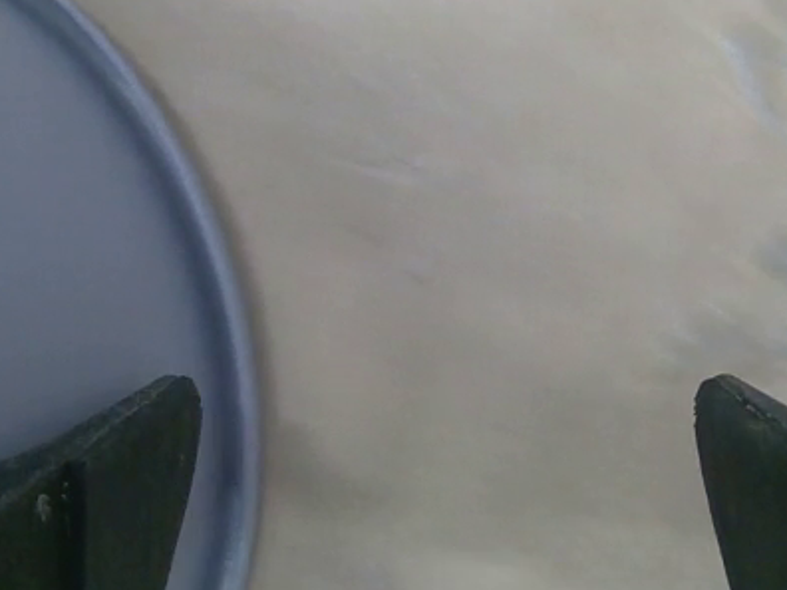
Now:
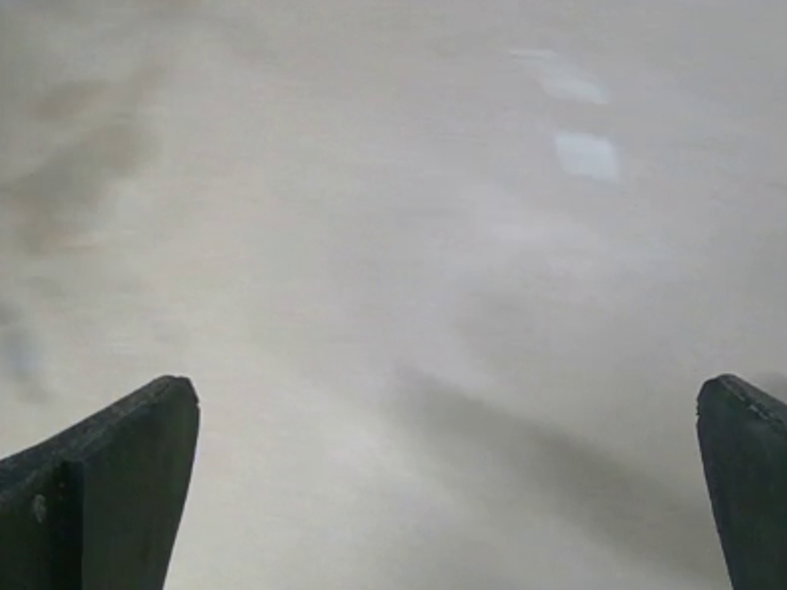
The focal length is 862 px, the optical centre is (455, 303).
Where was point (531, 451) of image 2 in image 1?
hidden
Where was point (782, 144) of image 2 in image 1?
[335, 136]
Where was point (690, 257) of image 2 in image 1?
[279, 249]
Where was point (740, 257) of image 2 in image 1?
[320, 241]
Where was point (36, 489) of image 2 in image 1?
on the gripper
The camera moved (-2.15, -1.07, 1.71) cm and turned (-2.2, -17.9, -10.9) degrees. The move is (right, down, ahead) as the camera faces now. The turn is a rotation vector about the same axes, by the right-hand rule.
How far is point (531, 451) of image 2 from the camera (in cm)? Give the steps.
Match in image 1: hidden, so can't triangulate
Depth: about 17.8 cm
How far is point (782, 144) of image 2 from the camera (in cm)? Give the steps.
Match in image 1: (335, 136)
Lens distortion: small
With the camera's turn undone = (335, 136) rotated by (2.2, 17.9, 10.9) degrees = (643, 105)
Disparity in x = 643 - 782 = -139 px
Pixels from centre = 643 - 455 = 188 px
Depth = (focal length * move right - pixels from centre * move ahead) / disparity = (862 * (-2.15) - 188 * 1.71) / (-139) = (-1853.3 - 321.48) / (-139) = -2174.78 / (-139) = 15.6 cm
